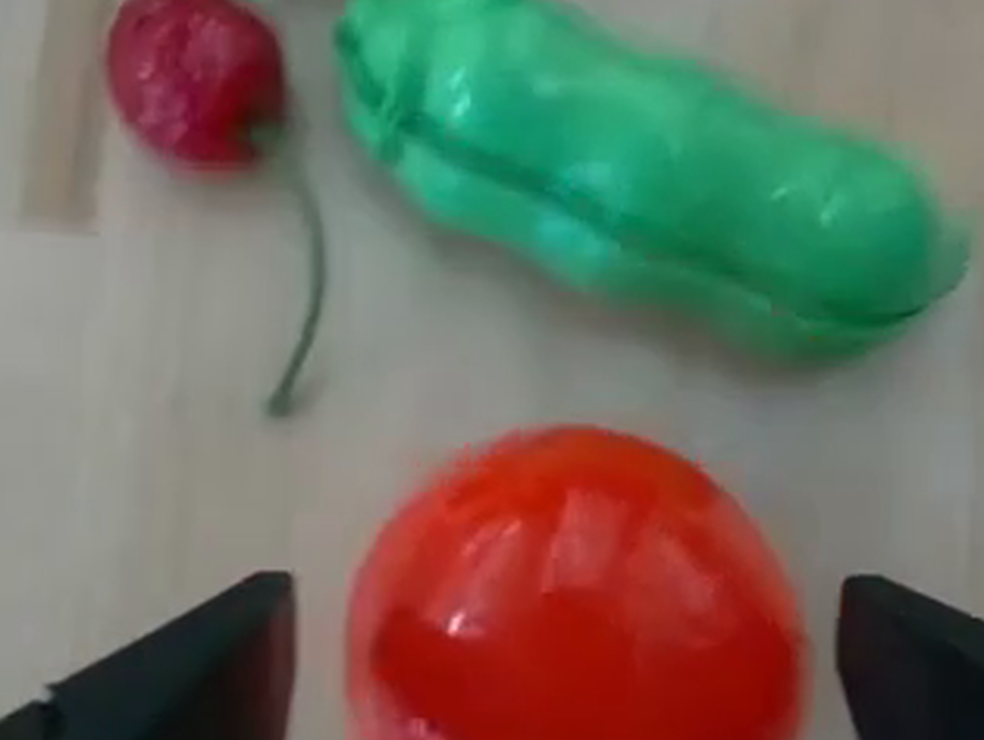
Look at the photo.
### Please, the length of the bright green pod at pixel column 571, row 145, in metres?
Probably 0.085 metres.

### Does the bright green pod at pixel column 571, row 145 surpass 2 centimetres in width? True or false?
true

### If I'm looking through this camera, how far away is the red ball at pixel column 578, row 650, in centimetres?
Somewhere near 9.9 centimetres.

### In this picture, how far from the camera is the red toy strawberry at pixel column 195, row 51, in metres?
Its depth is about 0.133 metres.

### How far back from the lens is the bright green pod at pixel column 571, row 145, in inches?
Its depth is about 4.9 inches.

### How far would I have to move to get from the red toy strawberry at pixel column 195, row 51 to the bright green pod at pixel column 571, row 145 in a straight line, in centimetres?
5.2 centimetres

